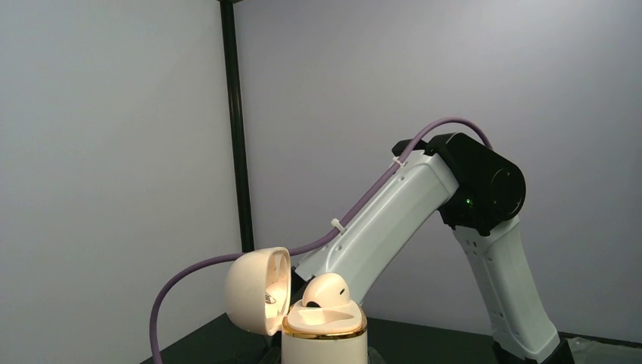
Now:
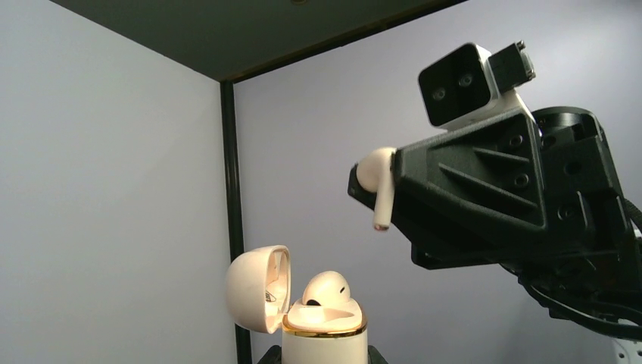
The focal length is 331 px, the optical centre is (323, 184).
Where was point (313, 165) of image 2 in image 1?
[309, 84]
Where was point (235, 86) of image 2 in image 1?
[235, 6]
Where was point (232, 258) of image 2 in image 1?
[236, 171]
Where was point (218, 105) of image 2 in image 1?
[219, 24]
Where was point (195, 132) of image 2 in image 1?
[198, 50]
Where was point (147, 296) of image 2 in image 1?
[163, 195]
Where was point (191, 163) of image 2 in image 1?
[196, 80]
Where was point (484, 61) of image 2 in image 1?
moved
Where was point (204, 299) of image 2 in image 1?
[212, 203]
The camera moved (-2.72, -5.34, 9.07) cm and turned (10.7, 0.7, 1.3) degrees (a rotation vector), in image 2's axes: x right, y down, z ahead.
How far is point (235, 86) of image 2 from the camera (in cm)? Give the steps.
In image 1: (235, 6)
Lens distortion: small
With the camera's turn undone = (235, 6) rotated by (-10.7, -0.7, -1.3) degrees = (234, 81)
Shift in y = 81 − 86 = -5 px, too small to triangulate
Depth ≈ 102.0 cm
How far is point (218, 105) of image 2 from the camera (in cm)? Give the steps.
In image 1: (219, 24)
Lens distortion: small
With the camera's turn undone = (219, 24) rotated by (-10.7, -0.7, -1.3) degrees = (219, 96)
Shift in y = 96 − 105 = -9 px, too small to triangulate
Depth ≈ 97.9 cm
